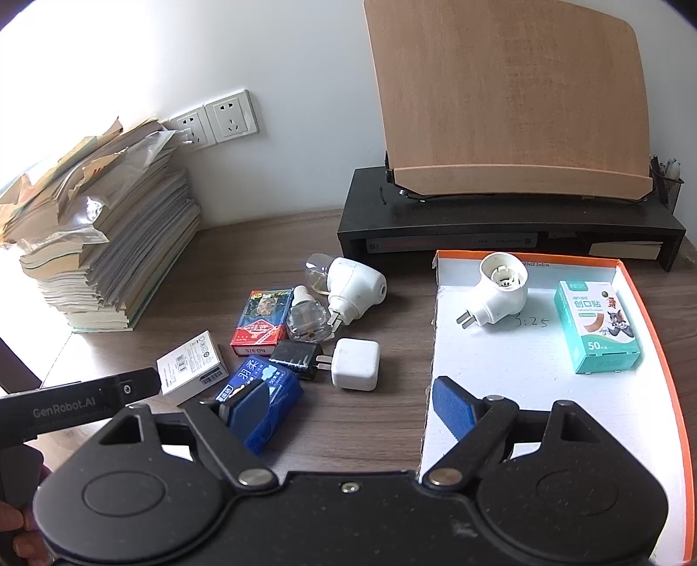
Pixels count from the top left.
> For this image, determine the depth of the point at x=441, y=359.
29.4 cm
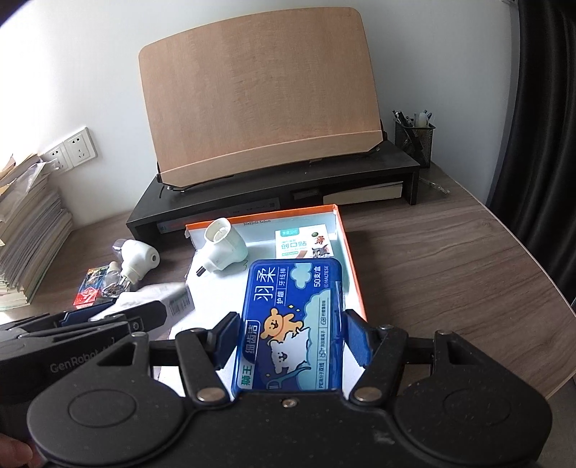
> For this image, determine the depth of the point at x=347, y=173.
38.0 cm
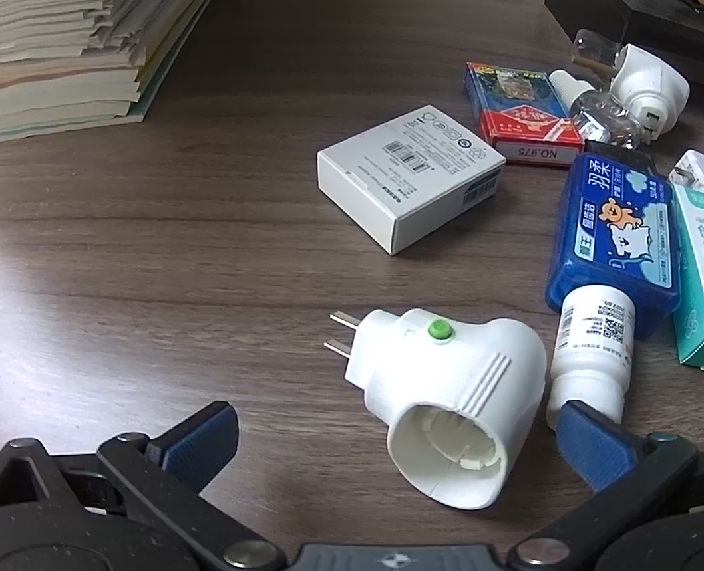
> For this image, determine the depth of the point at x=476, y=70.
30.1 cm
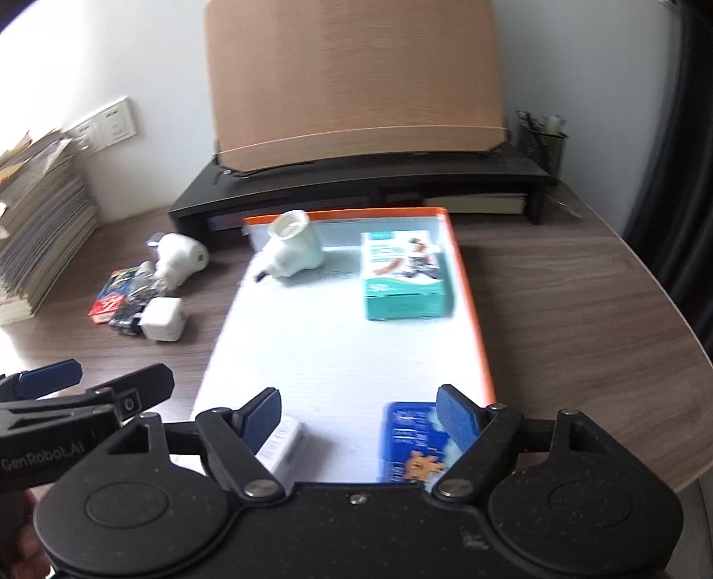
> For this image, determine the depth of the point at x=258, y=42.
30.3 cm
